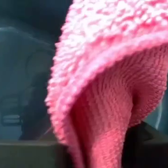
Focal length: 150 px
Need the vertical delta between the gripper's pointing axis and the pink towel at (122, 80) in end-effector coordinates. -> Around 3.6cm up, I think.
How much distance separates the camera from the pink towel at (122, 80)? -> About 6.1cm.
